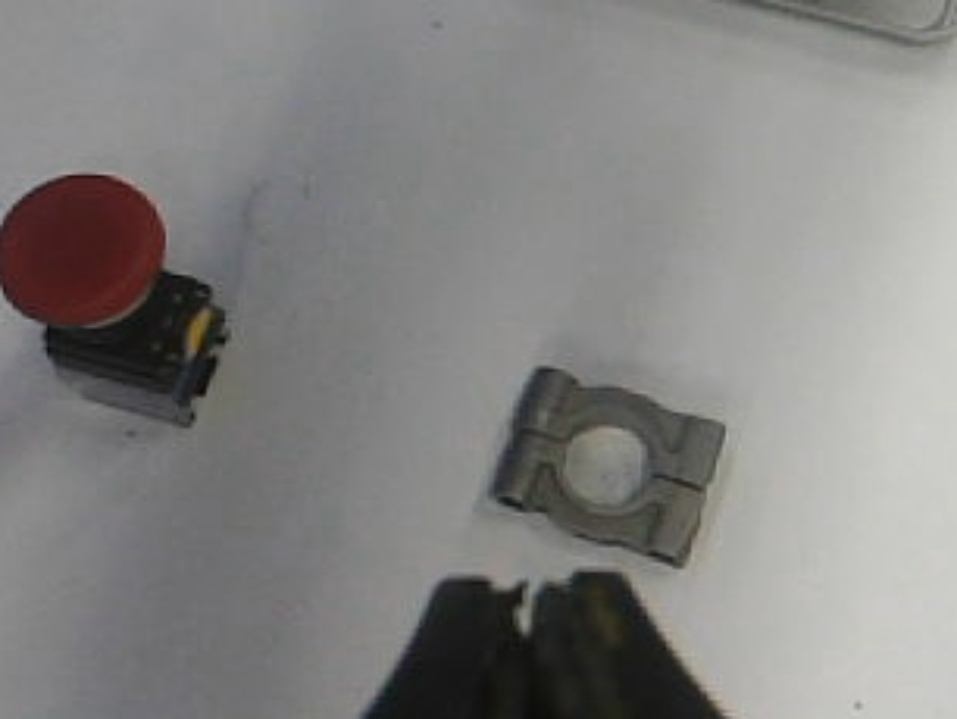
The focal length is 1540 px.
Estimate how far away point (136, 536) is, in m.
0.395
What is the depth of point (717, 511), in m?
0.398
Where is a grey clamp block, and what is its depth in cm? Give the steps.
Position in the image: (652, 517)
Endpoints: (512, 434), (703, 495)
Span in the image = √((703 − 512)² + (495 − 434)²) = 201 px
Actual span ≈ 5.1 cm
Depth = focal length × actual span ÷ span in the image = 1540 × 5.1 ÷ 201 = 39.1 cm
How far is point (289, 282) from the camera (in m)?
0.423
